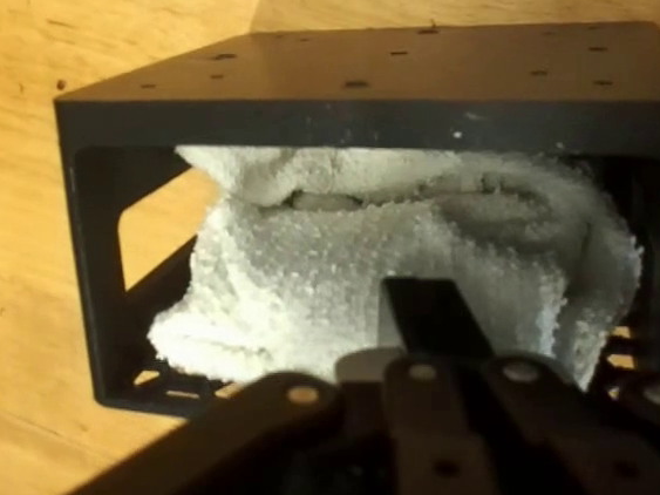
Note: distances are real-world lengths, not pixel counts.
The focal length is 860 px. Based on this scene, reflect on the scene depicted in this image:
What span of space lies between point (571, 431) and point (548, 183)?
0.09 meters

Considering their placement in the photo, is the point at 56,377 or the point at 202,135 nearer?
the point at 202,135

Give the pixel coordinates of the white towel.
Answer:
(310,260)

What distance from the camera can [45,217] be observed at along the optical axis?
36.0 cm

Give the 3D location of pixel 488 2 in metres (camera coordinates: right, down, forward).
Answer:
(0.052, -0.081, 0.286)

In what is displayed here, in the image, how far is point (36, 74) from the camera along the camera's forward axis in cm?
33.8

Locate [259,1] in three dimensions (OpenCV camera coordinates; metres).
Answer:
(-0.025, -0.088, 0.305)

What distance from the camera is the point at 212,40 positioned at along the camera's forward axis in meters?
0.31

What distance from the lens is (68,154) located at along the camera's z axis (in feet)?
0.64

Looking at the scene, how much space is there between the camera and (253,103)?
18.1 centimetres

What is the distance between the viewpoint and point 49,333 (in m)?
0.38

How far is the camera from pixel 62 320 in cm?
37.6

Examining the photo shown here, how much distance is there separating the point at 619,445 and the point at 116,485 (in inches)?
2.34

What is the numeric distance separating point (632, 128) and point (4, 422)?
338 mm

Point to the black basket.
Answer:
(380,126)

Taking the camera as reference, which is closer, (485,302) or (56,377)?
(485,302)

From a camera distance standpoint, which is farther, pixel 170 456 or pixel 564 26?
pixel 564 26

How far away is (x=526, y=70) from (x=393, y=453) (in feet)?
0.39

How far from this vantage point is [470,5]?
11.31 inches
